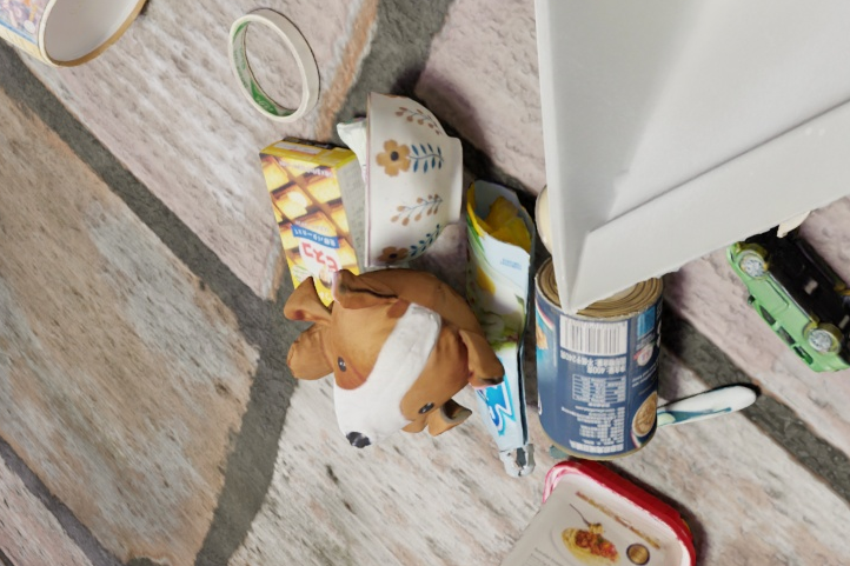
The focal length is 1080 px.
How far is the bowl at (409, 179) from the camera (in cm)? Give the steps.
Edges: (399, 95), (399, 265)
Real size ≈ 11.0 cm
Apparent size = 265 - 95 = 170 px
Distance from the camera = focal length * real size / apparent size = 1080 * 11.0 / 170 = 69.9 cm
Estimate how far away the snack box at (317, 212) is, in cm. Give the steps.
Edges: (290, 138), (328, 305)
Real size ≈ 13.2 cm
Apparent size = sqrt((328 - 290)^2 + (305 - 138)^2) = 171 px
Distance from the camera = focal length * real size / apparent size = 1080 * 13.2 / 171 = 83.4 cm
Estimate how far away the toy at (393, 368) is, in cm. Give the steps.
Edges: (287, 362), (501, 364)
Real size ≈ 14.0 cm
Apparent size = sqrt((501 - 287)^2 + (364 - 362)^2) = 214 px
Distance from the camera = focal length * real size / apparent size = 1080 * 14.0 / 214 = 70.7 cm
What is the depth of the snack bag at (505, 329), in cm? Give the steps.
Edges: (499, 185), (505, 469)
Real size ≈ 18.9 cm
Apparent size = sqrt((505 - 499)^2 + (469 - 185)^2) = 284 px
Distance from the camera = focal length * real size / apparent size = 1080 * 18.9 / 284 = 71.9 cm
